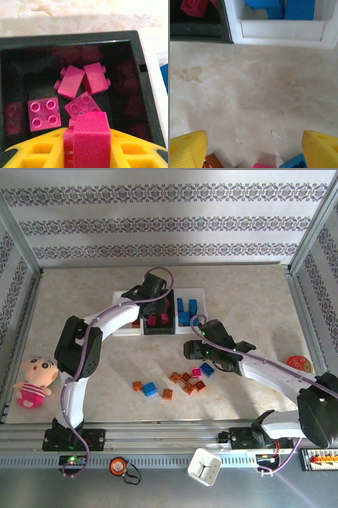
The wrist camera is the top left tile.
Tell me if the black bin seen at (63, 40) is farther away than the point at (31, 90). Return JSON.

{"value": false}

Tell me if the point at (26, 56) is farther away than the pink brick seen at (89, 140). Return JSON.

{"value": true}

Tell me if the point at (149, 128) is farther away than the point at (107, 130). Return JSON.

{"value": true}

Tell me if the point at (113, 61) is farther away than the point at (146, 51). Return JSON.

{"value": true}

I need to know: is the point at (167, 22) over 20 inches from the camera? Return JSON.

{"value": false}

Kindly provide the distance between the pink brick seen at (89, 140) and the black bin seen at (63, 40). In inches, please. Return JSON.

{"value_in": 3.0}

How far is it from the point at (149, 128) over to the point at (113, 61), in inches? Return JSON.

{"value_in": 2.9}

